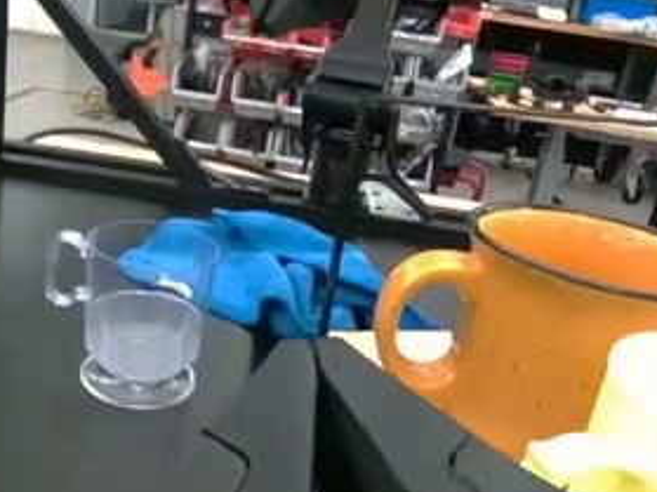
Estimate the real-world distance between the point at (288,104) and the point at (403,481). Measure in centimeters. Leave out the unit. 218.6
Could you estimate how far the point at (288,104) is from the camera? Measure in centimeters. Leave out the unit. 220.6
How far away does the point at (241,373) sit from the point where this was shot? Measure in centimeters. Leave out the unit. 45.5
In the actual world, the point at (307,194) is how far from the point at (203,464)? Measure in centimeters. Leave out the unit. 67.7
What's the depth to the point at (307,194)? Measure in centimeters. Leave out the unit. 74.0
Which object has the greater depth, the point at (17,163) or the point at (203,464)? point at (17,163)
